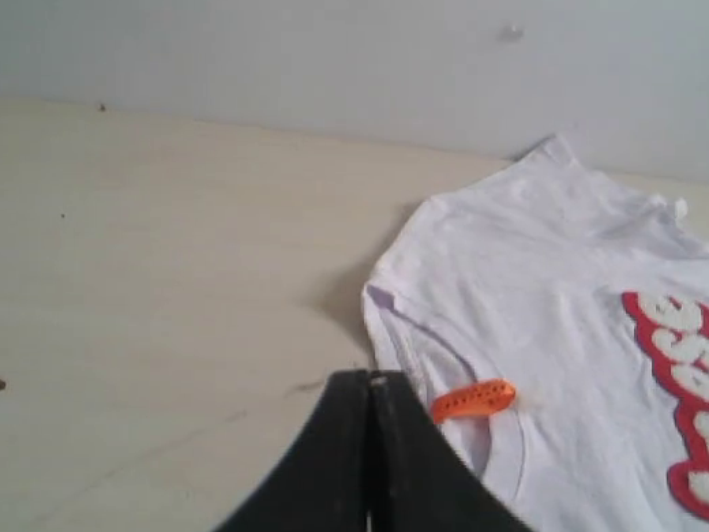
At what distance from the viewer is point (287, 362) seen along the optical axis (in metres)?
0.399

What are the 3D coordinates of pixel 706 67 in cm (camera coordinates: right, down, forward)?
(33.0, -18.6, 62.4)

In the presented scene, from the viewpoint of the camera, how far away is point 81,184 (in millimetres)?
538

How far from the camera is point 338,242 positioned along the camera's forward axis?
51.5 cm

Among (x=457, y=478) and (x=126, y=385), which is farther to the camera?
(x=126, y=385)

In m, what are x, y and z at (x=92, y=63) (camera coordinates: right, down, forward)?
(-0.245, -0.189, 0.629)

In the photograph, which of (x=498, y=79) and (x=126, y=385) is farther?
(x=498, y=79)

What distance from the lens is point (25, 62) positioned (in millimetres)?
630

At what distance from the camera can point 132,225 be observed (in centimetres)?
49.9

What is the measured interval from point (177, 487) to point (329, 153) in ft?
1.279

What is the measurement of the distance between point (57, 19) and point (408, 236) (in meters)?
0.374

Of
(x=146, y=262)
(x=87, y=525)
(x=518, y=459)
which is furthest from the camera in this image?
(x=146, y=262)

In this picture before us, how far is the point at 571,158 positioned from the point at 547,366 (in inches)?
12.83

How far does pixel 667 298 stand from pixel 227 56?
43.3cm

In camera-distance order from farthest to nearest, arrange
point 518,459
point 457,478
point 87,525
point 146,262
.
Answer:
point 146,262 > point 518,459 > point 87,525 > point 457,478

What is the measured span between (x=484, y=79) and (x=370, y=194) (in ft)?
0.547

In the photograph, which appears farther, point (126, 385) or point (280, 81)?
point (280, 81)

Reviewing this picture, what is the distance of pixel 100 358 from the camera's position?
384mm

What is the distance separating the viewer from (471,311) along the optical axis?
461 millimetres

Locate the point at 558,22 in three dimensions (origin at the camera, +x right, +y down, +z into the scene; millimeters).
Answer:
(185, -221, 601)

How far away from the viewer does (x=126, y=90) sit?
64.6cm

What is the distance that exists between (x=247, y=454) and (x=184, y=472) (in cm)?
3.1

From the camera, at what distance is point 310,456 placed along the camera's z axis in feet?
0.286
